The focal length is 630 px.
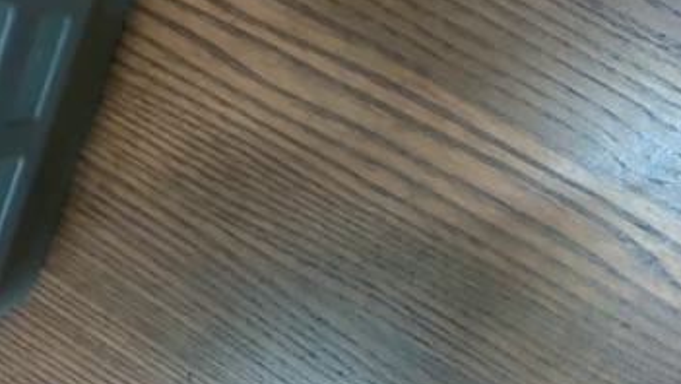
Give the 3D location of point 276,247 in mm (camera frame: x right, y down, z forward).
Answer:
(-20, 18, 198)

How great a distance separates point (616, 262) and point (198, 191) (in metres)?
0.128

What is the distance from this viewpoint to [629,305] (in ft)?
0.578

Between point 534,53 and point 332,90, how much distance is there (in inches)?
2.30

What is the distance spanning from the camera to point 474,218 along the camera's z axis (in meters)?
0.183

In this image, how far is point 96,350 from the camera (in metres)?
0.216

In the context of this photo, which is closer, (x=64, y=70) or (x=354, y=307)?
(x=64, y=70)

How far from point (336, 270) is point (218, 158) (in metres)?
0.051

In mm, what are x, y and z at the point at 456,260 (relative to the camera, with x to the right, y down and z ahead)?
(35, 21, 186)

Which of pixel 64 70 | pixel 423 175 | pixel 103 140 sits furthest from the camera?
pixel 103 140

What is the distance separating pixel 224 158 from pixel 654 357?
0.467 feet

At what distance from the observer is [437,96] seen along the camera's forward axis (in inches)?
7.19

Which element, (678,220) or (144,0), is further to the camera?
(144,0)

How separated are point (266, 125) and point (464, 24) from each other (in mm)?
65

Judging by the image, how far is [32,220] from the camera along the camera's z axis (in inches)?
7.55

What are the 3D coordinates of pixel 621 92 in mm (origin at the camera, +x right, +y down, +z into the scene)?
(78, -27, 171)

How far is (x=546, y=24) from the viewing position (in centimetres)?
17.4

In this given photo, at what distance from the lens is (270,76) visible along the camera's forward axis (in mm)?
193

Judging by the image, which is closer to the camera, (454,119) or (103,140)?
(454,119)

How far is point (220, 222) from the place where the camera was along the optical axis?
0.201m

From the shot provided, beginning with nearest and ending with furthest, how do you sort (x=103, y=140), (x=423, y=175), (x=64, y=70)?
(x=64, y=70), (x=423, y=175), (x=103, y=140)

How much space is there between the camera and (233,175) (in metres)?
0.198

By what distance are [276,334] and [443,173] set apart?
74 mm
